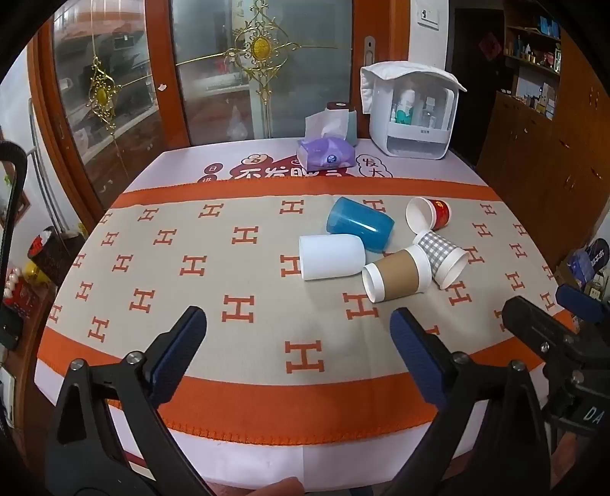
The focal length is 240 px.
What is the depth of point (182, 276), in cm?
36.6
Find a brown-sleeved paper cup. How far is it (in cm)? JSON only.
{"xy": [401, 274], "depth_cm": 29.4}
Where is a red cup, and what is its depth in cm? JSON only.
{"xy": [426, 214], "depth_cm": 39.7}
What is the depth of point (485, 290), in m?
0.322
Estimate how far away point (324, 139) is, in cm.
58.0
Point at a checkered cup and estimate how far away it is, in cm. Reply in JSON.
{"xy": [448, 259], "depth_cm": 30.2}
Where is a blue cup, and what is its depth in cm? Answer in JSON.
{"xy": [348, 218], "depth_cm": 38.3}
